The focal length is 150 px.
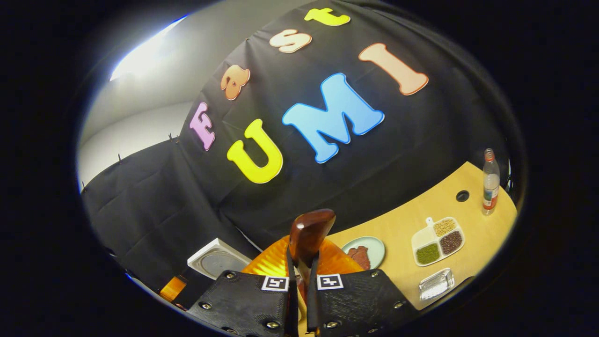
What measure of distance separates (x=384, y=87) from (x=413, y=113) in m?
0.161

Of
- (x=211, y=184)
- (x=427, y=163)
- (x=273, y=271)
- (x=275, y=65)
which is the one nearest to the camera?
(x=273, y=271)

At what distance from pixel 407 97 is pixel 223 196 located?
3.997ft

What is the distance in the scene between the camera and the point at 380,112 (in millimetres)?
493

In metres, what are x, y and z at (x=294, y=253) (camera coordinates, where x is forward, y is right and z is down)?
(0.095, -0.005, 0.069)

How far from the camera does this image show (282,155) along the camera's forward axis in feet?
2.328

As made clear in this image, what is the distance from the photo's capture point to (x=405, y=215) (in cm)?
46.0

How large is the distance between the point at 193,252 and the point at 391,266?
1.187 metres

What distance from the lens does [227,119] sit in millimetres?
756

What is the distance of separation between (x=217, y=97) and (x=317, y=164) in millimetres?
782

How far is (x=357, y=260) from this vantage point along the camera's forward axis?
413 mm

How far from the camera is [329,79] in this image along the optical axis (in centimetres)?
52.2

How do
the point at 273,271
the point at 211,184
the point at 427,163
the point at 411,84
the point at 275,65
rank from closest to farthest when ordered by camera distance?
the point at 273,271 < the point at 411,84 < the point at 427,163 < the point at 275,65 < the point at 211,184

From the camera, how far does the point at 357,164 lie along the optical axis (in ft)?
1.960

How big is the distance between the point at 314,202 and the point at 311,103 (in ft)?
1.712

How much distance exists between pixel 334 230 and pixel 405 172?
495 mm

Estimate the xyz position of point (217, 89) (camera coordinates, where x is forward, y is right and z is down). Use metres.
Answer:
(0.719, -0.533, -0.585)

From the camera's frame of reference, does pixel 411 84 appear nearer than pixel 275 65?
Yes

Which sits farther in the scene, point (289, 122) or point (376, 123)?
point (289, 122)

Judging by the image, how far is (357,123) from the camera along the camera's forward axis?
0.544 metres

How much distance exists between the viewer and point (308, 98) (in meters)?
0.585

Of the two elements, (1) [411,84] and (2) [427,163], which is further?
(2) [427,163]

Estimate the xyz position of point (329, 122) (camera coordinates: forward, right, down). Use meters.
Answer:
(0.587, 0.116, -0.225)
